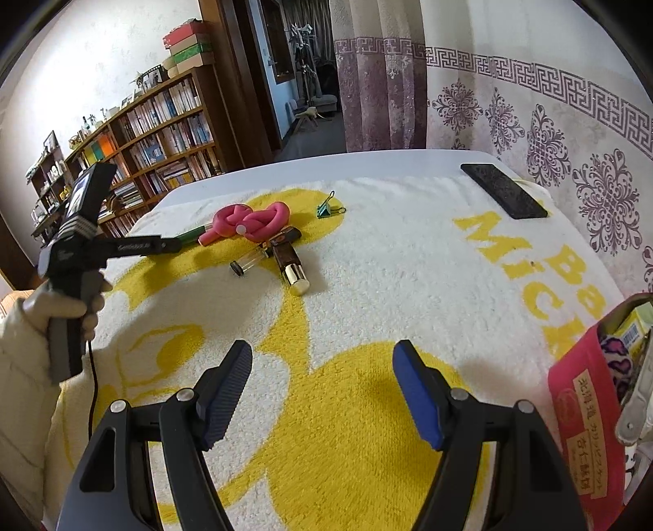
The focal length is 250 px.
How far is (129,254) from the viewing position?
0.188 metres

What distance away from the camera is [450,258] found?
217mm

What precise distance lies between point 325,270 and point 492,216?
223 mm

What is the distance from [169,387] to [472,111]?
716 millimetres

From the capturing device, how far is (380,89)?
477 mm

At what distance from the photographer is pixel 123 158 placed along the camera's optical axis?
1248 millimetres

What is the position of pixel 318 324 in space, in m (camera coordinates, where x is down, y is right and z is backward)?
(0.036, -0.002, -0.193)

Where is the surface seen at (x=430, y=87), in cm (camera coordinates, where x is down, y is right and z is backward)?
(-42.5, 24.2, -39.4)

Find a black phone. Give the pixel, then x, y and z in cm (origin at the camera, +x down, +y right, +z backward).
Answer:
(501, 196), at (-11.8, 25.6, -27.5)

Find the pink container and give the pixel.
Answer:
(587, 413)

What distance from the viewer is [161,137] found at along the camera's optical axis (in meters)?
1.224

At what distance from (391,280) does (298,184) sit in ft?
0.803

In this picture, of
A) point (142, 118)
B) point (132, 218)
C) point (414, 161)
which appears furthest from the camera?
point (132, 218)

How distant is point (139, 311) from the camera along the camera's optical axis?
0.235 m

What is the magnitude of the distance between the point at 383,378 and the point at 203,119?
1.636m

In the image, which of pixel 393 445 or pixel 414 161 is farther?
pixel 414 161

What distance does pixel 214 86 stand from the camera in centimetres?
109.8

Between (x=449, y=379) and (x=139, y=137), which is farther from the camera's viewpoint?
(x=139, y=137)

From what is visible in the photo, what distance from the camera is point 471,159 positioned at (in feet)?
1.282
